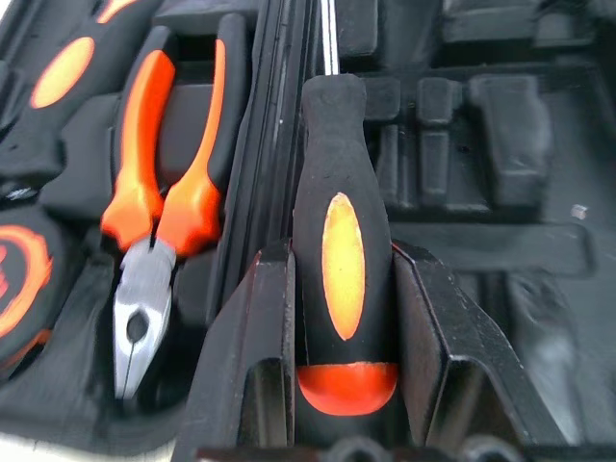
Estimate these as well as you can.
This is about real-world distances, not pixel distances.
From the point at (351,364) to the point at (247,91) it is 11 cm.
Of the black-and-orange screwdriver at pixel (332,241) and the point at (23,396), the more distant from the viewpoint is the point at (23,396).
Between the point at (247,91) and the point at (311,87), the one that lies farther from the camera is the point at (247,91).
The distance between the lens and the point at (523,105) is 13 cm.
Along the camera's viewing axis, the point at (351,364) is 7 cm out.
